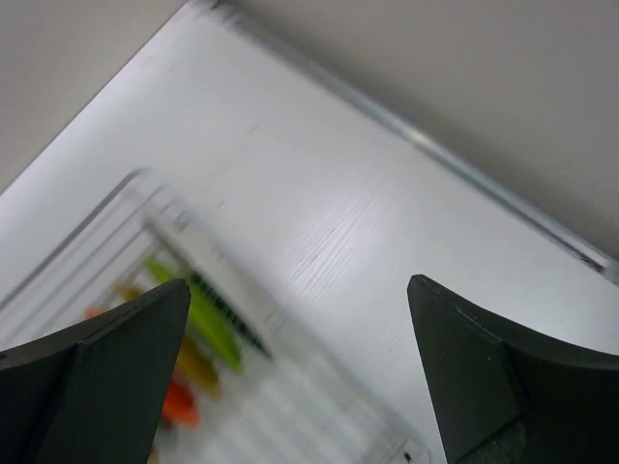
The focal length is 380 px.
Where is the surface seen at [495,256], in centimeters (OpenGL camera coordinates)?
(20.3, -2.4, -41.9)

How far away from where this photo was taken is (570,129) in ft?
1.130

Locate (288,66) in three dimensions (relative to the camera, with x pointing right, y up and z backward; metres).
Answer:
(-0.030, 0.226, -0.509)

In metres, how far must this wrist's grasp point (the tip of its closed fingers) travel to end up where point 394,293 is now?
0.291

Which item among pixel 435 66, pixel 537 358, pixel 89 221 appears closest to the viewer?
pixel 537 358

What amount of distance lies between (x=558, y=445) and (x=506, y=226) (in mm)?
408

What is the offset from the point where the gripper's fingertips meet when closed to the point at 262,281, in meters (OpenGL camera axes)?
(-0.051, -0.035, -0.290)

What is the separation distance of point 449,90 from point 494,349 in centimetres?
39.1

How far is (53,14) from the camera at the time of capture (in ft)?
1.388

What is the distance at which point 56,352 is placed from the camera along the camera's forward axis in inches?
3.04

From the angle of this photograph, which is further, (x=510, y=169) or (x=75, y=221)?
(x=75, y=221)

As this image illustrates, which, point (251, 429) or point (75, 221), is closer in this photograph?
point (251, 429)

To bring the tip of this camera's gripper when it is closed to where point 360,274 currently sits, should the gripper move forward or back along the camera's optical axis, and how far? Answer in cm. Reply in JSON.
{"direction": "forward", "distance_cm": 28.0}

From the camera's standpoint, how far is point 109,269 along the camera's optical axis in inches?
18.19

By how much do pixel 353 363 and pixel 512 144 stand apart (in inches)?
11.51

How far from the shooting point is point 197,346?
1.077 feet

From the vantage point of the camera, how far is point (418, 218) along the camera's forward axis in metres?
0.436

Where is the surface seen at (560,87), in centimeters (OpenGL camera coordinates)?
(20.9, 12.3, -31.6)

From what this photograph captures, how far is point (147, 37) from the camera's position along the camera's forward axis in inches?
21.09

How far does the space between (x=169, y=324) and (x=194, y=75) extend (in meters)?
0.470

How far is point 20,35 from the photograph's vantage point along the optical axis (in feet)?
1.345

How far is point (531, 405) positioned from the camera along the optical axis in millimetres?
66

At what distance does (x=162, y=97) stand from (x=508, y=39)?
41.5 centimetres

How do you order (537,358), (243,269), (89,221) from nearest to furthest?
(537,358)
(243,269)
(89,221)

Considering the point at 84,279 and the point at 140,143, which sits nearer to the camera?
the point at 84,279

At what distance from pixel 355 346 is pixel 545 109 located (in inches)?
11.64

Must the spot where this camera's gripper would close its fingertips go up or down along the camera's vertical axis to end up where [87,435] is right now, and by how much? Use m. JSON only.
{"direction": "down", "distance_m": 0.024}
